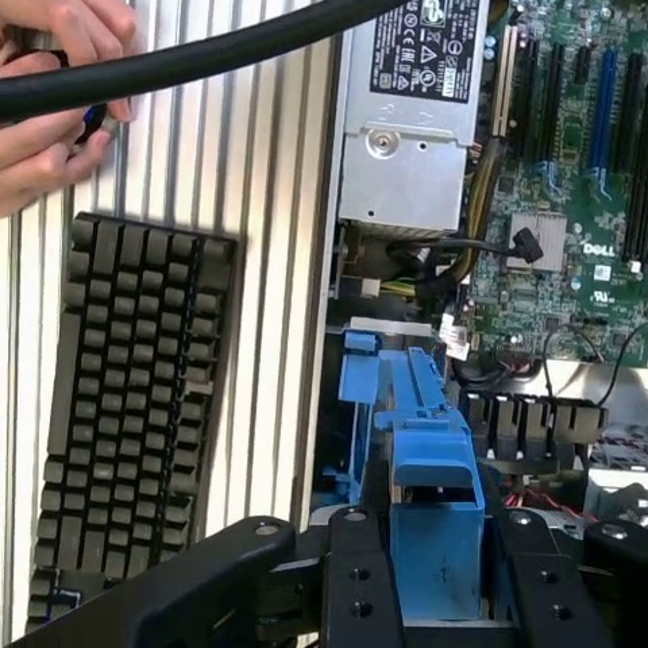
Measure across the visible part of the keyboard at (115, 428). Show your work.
Physical span ≈ 12.2 cm
Endpoints: (51, 421), (207, 438)
Span in pixels = sqrt((207 - 51)^2 + (438 - 421)^2) = 157 px
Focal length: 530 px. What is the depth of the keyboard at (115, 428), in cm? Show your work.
Distance = focal length * physical span / span in pixels = 530 * 12.2 / 157 = 41.2 cm
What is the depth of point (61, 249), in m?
0.43
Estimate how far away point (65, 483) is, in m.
0.43
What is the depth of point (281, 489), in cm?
46.2
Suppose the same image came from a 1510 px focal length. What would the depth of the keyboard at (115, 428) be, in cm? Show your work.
Distance = focal length * physical span / span in pixels = 1510 * 12.2 / 157 = 117.3 cm
